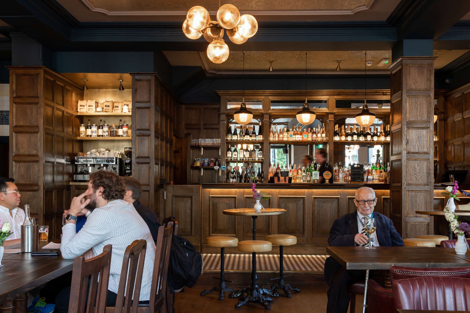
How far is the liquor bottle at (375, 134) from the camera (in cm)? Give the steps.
Edge pixels: (375, 125), (373, 140)
Physical size ≈ 34.0 cm
Size in the image = √((375 − 373)² + (140 − 125)²) = 15 px
Focal length ≈ 380 px
Distance = focal length × physical size ÷ size in the image = 380 × 34.0 ÷ 15 = 861.3 cm
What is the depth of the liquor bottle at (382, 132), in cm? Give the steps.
Edge pixels: (381, 125), (381, 141)
Physical size ≈ 35.0 cm
Size in the image = 141 − 125 = 16 px
Distance = focal length × physical size ÷ size in the image = 380 × 35.0 ÷ 16 = 831.2 cm
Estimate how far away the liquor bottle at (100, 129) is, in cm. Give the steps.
Edge pixels: (100, 119), (100, 136)
Physical size ≈ 30.5 cm
Size in the image = 136 − 119 = 17 px
Distance = focal length × physical size ÷ size in the image = 380 × 30.5 ÷ 17 = 681.8 cm
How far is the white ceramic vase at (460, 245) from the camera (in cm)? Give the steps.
Edge pixels: (461, 235), (461, 254)
Physical size ≈ 13.1 cm
Size in the image = 254 − 235 = 19 px
Distance = focal length × physical size ÷ size in the image = 380 × 13.1 ÷ 19 = 262.0 cm
